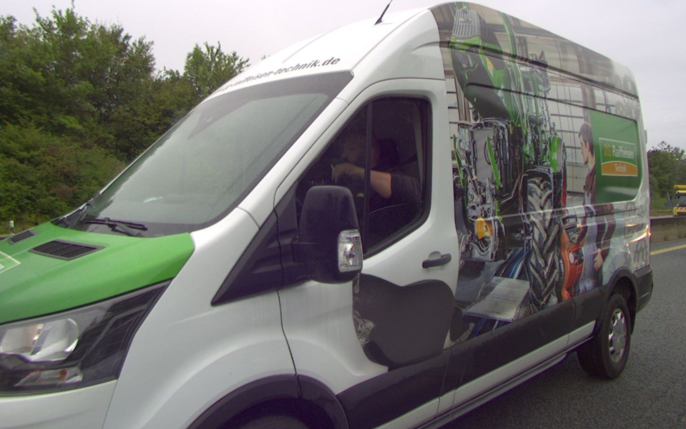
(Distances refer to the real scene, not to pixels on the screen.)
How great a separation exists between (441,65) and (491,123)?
51 centimetres

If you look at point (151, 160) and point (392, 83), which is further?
point (151, 160)

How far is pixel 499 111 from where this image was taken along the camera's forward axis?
307cm

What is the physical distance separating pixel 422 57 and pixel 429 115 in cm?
31

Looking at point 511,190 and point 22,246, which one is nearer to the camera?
point 22,246

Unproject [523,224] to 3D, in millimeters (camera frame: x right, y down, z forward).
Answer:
(1086, 54, 3188)

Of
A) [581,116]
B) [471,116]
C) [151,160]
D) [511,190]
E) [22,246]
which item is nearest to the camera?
[22,246]

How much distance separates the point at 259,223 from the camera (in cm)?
386

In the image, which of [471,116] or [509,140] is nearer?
[471,116]

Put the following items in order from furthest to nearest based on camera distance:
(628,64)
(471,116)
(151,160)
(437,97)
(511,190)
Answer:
1. (628,64)
2. (151,160)
3. (511,190)
4. (471,116)
5. (437,97)

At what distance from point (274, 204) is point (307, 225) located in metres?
0.92

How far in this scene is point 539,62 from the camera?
349 centimetres

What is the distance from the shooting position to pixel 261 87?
9.17 feet

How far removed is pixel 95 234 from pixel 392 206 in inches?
61.4

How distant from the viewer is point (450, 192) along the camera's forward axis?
9.01 feet

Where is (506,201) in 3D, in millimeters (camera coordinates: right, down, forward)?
(968, -77, 3119)

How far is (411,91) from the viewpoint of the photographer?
2.52 metres

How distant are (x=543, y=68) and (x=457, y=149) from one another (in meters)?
1.27

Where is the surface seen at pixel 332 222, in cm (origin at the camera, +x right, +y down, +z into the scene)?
(-6, 4, 276)

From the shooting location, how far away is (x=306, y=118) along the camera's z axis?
6.78ft

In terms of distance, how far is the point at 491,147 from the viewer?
300 cm

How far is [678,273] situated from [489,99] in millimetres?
9715

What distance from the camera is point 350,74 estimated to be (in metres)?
2.35
